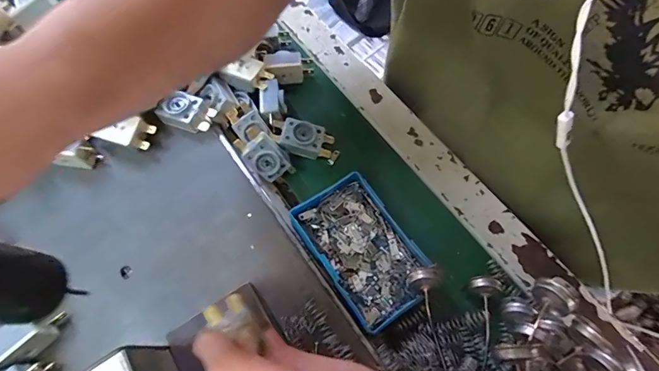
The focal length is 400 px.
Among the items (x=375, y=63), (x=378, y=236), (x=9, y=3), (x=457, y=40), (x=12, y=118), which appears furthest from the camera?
(x=375, y=63)

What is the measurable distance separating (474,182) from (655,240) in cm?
12.7

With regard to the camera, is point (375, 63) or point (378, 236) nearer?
point (378, 236)

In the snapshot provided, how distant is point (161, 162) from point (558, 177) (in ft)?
1.05

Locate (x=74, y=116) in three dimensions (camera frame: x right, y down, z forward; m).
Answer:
(-0.097, -0.026, 0.147)

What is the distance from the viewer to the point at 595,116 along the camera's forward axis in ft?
0.82

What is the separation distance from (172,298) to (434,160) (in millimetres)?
251

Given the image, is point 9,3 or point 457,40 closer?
point 457,40

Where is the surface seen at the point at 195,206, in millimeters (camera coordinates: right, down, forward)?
(-111, 18, 324)

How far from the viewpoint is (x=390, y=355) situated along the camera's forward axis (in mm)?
283

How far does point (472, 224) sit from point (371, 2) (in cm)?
47.3

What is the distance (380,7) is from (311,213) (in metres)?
0.48

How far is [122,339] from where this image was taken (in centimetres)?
28.3

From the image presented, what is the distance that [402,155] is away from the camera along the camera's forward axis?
370 millimetres

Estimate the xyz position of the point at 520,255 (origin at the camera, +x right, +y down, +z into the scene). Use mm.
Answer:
(155, 56, 328)

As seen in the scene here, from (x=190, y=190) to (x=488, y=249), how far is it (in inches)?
9.94

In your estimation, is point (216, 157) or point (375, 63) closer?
point (216, 157)

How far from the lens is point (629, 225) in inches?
11.66

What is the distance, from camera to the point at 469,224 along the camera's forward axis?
1.114ft

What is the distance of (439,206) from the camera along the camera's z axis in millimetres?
347

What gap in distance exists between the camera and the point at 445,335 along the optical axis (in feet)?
0.99

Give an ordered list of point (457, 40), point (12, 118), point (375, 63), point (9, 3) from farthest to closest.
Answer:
point (375, 63)
point (9, 3)
point (457, 40)
point (12, 118)

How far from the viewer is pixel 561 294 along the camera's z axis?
0.841 ft
